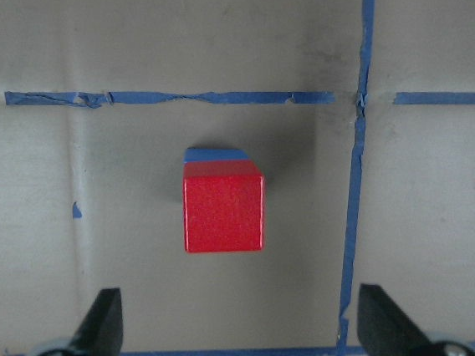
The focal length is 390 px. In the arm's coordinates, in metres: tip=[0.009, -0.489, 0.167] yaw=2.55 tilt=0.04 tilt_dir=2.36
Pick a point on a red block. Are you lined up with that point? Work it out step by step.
Red block: pixel (222, 190)
Where the gripper would land: (223, 236)
Error right in the image ≈ -0.001 m
Error up in the image ≈ 0.028 m
Image right, in the arm's axes = (cos(yaw), sin(yaw)) = (cos(2.55), sin(2.55)) = (-0.830, 0.558)
Image up, in the arm's axes = (-sin(yaw), cos(yaw)) = (-0.558, -0.830)
Move = error right × image right + error up × image up = -0.001 × (-0.830, 0.558) + 0.028 × (-0.558, -0.830) = (-0.015, -0.024) m
New position = tip + move = (0.009, -0.489) + (-0.015, -0.024) = (-0.006, -0.513) m
Length of the move = √((-0.015)² + (-0.024)²) = 0.028 m
Lined up (within 0.02 m)? 0.028 ≥ 0.02, so no
